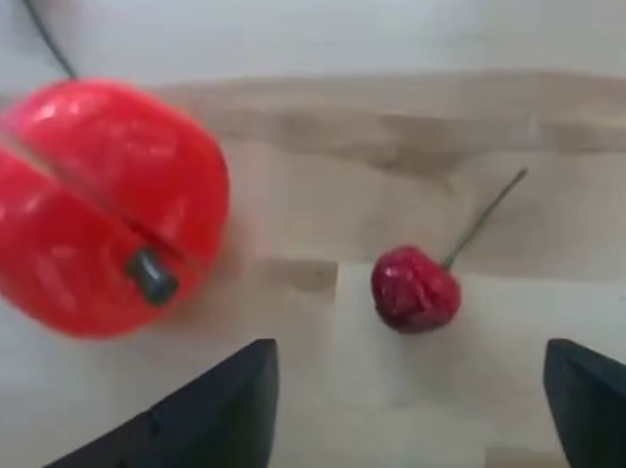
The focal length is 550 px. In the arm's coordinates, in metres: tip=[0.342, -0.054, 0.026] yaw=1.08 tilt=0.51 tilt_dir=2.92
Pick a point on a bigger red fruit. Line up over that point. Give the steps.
Bigger red fruit: at (93, 205)
Spot straight below the gripper: (436, 355)
Offset right in the image ≈ -0.068 m
Offset up in the image ≈ 0.032 m
Image right, in the arm's axes = (cos(yaw), sin(yaw)) = (cos(1.08), sin(1.08)) = (0.471, 0.882)
Image up, in the arm's axes = (-sin(yaw), cos(yaw)) = (-0.882, 0.471)
Move = offset right × image right + offset up × image up = -0.068 × (0.471, 0.882) + 0.032 × (-0.882, 0.471) = (-0.060, -0.045) m
Target = tip + move = (0.342, -0.054) + (-0.060, -0.045) = (0.282, -0.099) m
Length of the move = √((-0.060)² + (-0.045)²) = 0.075 m
Lined up before the move (within 0.02 m)? 0.075 ≥ 0.02, so no
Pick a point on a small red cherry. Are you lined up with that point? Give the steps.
Small red cherry: at (415, 289)
Spot straight below the gripper: (436, 355)
Offset right in the image ≈ -0.004 m
Offset up in the image ≈ 0.016 m
Image right, in the arm's axes = (cos(yaw), sin(yaw)) = (cos(1.08), sin(1.08)) = (0.471, 0.882)
Image up, in the arm's axes = (-sin(yaw), cos(yaw)) = (-0.882, 0.471)
Move = offset right × image right + offset up × image up = -0.004 × (0.471, 0.882) + 0.016 × (-0.882, 0.471) = (-0.016, 0.004) m
Target = tip + move = (0.342, -0.054) + (-0.016, 0.004) = (0.326, -0.050) m
Length of the move = √((-0.016)² + 0.004²) = 0.016 m
Lined up (within 0.02 m)? 0.016 < 0.02, so yes
